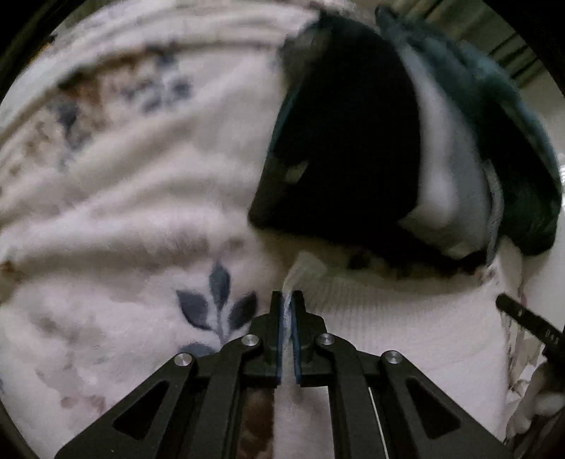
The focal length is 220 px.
- In terms of depth, which comes first from the camera: pixel 354,353 or pixel 233,136?
= pixel 354,353
- At what distance from the camera does pixel 356,373 appear in millimeters?
= 61
- Is pixel 346,296 at less than 90 millimeters from the camera? Answer yes or no.
= no
- Please tell me the depth of pixel 115,166 as seen from the camera. (in millimeters)
= 102
- How far is pixel 100,195 from where the picture was taken in millimeters?
= 96
- camera to pixel 155,316 distance pls
(in millimeters)
= 95
- how far apart pixel 233,136 and pixel 115,166
(in millimeters)
= 84
